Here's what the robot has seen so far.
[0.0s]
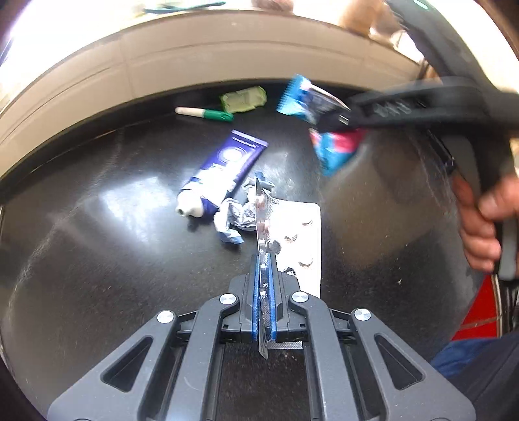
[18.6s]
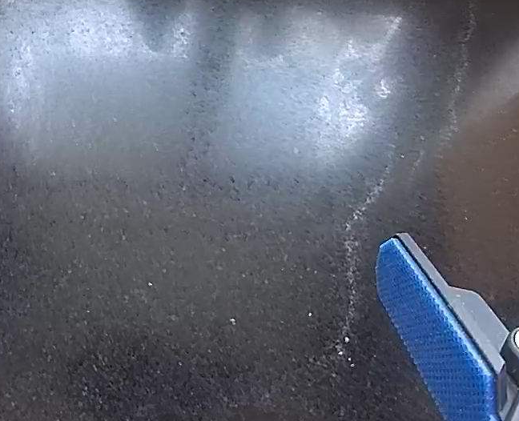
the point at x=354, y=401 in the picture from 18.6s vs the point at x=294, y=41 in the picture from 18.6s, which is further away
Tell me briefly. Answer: The point at x=294, y=41 in the picture from 18.6s.
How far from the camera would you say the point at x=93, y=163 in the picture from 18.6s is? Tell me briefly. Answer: 22.9 centimeters or so.
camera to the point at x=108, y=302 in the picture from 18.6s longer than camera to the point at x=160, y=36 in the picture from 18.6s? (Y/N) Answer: N
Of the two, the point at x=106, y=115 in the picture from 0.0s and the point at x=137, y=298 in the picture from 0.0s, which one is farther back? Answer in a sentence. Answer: The point at x=106, y=115 in the picture from 0.0s, it's more distant.
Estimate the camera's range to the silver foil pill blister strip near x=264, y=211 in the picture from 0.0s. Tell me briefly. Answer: Looks like 13.8 centimeters.
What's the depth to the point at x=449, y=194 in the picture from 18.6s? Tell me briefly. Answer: Estimated at 26.8 centimeters.
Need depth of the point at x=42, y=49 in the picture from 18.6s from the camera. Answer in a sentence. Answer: I'd estimate 23.9 centimeters.
